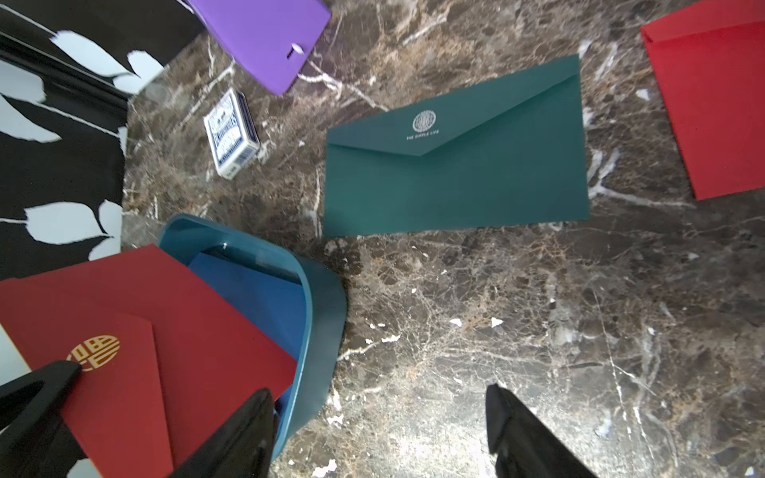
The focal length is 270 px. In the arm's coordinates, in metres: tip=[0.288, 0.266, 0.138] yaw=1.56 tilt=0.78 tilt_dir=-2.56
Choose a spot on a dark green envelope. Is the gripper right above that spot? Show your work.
Dark green envelope: pixel (456, 177)
Spot straight below the gripper: (460, 342)
Error right in the picture ≈ 0.003 m
Error up in the picture ≈ 0.121 m
Picture right, in the arm's axes = (cos(yaw), sin(yaw)) = (cos(1.56), sin(1.56)) = (0.011, 1.000)
Picture up, in the arm's axes = (-sin(yaw), cos(yaw)) = (-1.000, 0.011)
Move = error right × picture right + error up × picture up = 0.003 × (0.011, 1.000) + 0.121 × (-1.000, 0.011) = (-0.121, 0.004) m
New position = tip + move = (0.288, 0.266) + (-0.121, 0.004) = (0.167, 0.270) m
Distance to move = √((-0.121)² + 0.004²) = 0.121 m
Lined up (within 0.02 m)? 0.121 ≥ 0.02, so no
